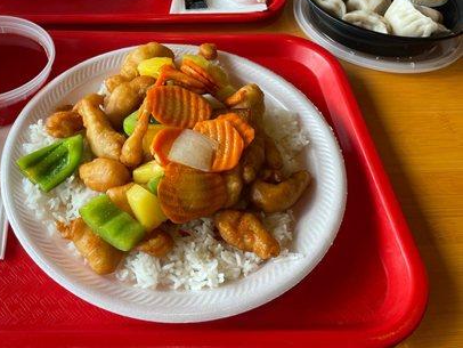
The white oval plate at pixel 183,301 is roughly 24.5 cm across.
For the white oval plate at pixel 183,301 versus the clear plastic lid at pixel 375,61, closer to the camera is the white oval plate.
